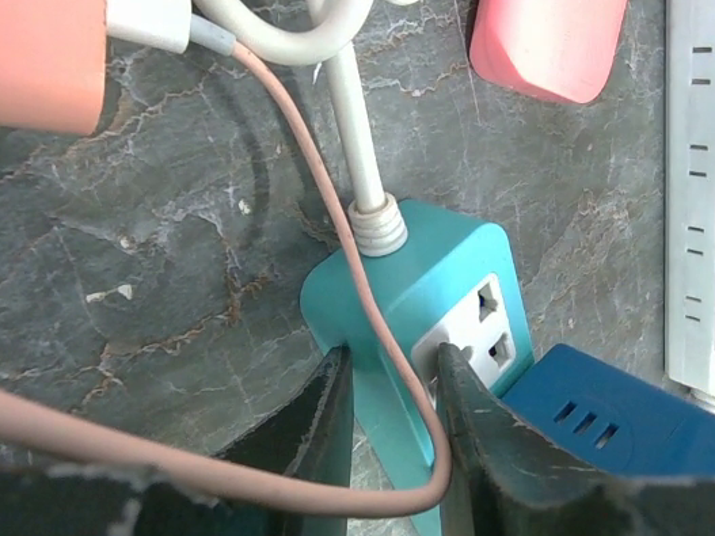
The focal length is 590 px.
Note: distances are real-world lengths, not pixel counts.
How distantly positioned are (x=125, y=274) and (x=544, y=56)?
0.125m

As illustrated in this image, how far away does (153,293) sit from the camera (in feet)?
0.423

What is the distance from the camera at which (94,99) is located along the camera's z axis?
8.8 centimetres

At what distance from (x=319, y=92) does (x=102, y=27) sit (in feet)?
0.205

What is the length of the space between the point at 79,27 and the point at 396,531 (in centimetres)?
18.2

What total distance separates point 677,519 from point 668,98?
0.261 meters

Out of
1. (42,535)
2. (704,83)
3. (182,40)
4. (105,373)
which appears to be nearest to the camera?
(42,535)

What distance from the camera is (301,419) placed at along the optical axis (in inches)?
3.79

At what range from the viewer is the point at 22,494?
1.37 inches

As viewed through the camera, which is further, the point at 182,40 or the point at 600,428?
the point at 600,428

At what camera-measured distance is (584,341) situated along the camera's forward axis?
0.848 feet

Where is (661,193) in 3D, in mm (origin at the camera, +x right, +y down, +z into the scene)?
(146, -36, 271)

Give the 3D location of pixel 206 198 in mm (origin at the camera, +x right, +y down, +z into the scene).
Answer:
(-33, -15, 131)

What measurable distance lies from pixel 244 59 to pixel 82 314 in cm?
6.0

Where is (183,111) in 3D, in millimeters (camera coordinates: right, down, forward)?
(-35, -32, 123)

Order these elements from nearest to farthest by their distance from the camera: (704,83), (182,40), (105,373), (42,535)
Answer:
(42,535) < (182,40) < (105,373) < (704,83)

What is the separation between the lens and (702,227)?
0.265m

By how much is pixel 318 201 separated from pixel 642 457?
102 millimetres

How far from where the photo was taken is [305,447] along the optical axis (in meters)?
0.085

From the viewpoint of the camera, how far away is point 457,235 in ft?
0.473

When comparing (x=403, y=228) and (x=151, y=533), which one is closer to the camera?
(x=151, y=533)

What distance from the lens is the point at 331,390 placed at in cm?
11.1

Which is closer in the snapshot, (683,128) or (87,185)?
(87,185)
